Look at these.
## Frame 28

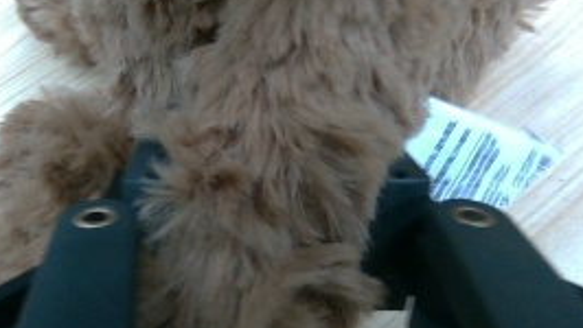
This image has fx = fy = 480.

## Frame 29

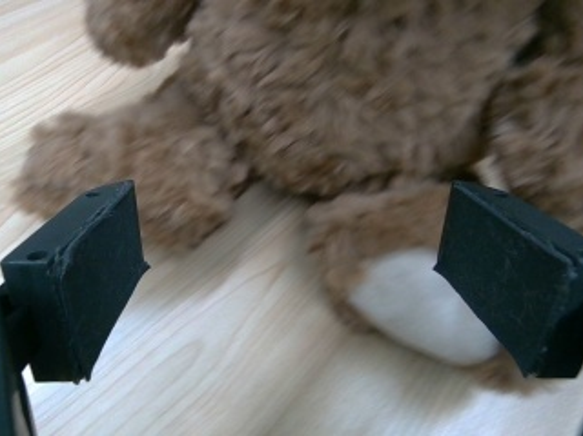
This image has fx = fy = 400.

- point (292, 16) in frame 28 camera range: 8 centimetres
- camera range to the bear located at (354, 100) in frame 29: 14 centimetres
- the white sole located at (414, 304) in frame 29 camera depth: 13 centimetres
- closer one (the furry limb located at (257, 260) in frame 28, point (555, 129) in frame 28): the furry limb located at (257, 260) in frame 28
